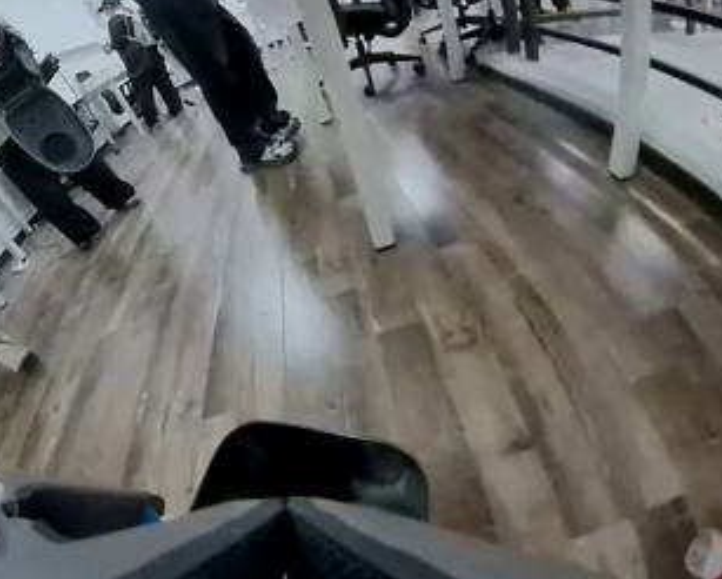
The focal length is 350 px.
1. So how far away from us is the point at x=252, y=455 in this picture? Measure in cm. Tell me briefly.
From the viewpoint of this photo, the point at x=252, y=455 is 34.4 cm away.
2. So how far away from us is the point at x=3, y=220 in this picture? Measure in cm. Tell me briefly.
From the viewpoint of this photo, the point at x=3, y=220 is 206.0 cm away.
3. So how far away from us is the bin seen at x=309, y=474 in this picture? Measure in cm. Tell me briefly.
From the viewpoint of this photo, the bin seen at x=309, y=474 is 33.8 cm away.
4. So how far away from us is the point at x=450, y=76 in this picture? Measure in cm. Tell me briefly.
From the viewpoint of this photo, the point at x=450, y=76 is 177.2 cm away.
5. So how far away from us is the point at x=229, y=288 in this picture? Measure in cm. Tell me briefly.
From the viewpoint of this photo, the point at x=229, y=288 is 95.9 cm away.
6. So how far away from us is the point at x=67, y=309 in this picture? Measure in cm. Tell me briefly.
From the viewpoint of this photo, the point at x=67, y=309 is 117.1 cm away.
